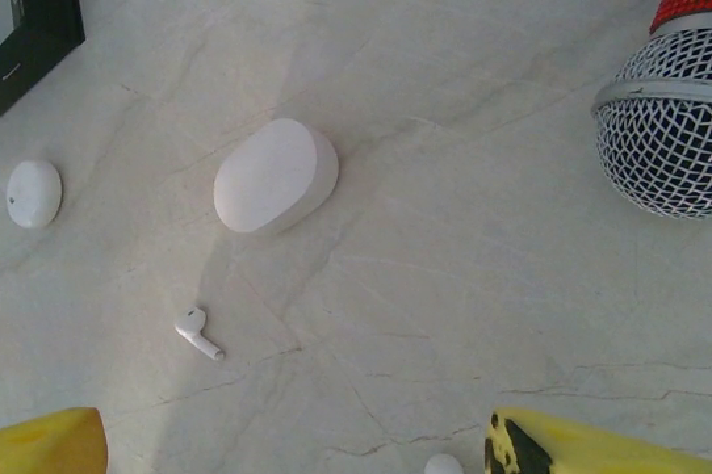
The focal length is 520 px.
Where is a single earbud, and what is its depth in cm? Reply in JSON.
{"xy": [195, 330], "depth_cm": 26.6}
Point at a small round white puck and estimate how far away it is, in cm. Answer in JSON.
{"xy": [34, 193], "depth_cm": 34.6}
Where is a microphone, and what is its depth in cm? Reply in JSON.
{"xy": [674, 121], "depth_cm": 12.6}
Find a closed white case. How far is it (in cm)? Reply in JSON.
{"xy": [275, 175], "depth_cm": 22.0}
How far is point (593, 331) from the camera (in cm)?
17.2
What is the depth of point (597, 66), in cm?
17.6
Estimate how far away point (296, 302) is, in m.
0.241
